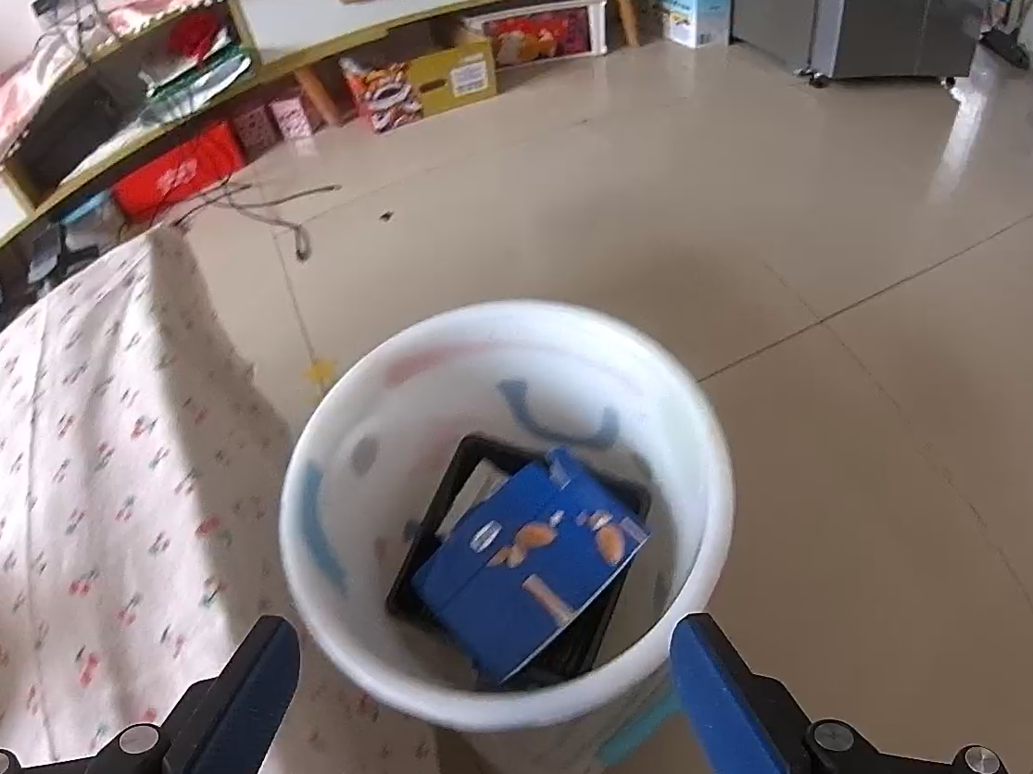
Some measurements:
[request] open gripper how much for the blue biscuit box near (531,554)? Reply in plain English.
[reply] The blue biscuit box near (531,554): about 10.3 cm.
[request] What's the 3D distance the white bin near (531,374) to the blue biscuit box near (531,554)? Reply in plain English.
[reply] Estimated: 9.4 cm.
